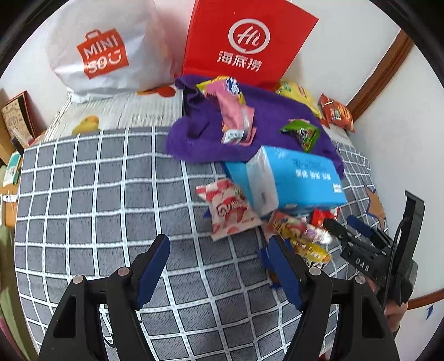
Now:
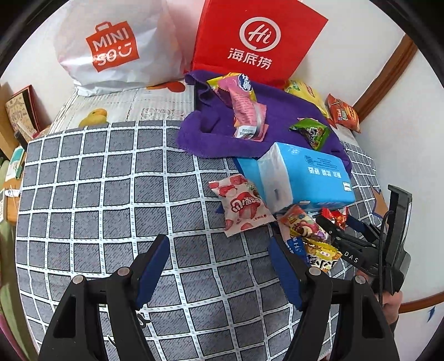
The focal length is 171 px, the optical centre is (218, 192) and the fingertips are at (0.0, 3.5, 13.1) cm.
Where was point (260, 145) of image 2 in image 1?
[248, 149]
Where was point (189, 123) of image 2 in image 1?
[177, 129]
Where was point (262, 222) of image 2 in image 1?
[249, 226]
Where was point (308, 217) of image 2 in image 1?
[293, 219]
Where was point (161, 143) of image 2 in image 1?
[150, 149]
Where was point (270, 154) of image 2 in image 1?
[257, 158]
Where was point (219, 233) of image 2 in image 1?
[206, 237]
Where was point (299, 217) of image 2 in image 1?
[283, 220]
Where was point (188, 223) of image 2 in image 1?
[176, 228]
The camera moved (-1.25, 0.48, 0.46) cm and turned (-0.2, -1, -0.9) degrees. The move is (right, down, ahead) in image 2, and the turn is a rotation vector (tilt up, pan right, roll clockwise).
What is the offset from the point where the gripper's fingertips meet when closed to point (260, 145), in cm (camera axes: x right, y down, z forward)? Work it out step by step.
Match in image 1: (248, 149)
Lens distortion: small
Corrected for the turn = (248, 149) rotated by (0.2, 1, 0.9) degrees = (252, 149)
Shift in x = 252 − 260 = -8 px, too small to triangulate
Depth by eye ≈ 22.3 cm
Right of the camera ≈ 5.7 cm
Down from the camera ≈ -6.5 cm
Offset = (right, down, depth) − fingertips = (5.7, -6.5, 22.3) − (0.0, 3.5, 13.1) = (5.7, -10.0, 9.2) cm
Between the fingers? no
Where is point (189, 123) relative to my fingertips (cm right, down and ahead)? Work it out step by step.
Match in image 1: (177, 129)
Lens distortion: small
Corrected for the turn = (177, 129) rotated by (0.2, 1, 0.9) degrees = (181, 128)
Shift in x = 181 − 189 = -8 px, too small to triangulate
Depth by eye ≈ 20.9 cm
Right of the camera ≈ -3.9 cm
Down from the camera ≈ -9.1 cm
Offset = (right, down, depth) − fingertips = (-3.9, -9.1, 20.9) − (0.0, 3.5, 13.1) = (-3.9, -12.6, 7.8) cm
Between the fingers? no
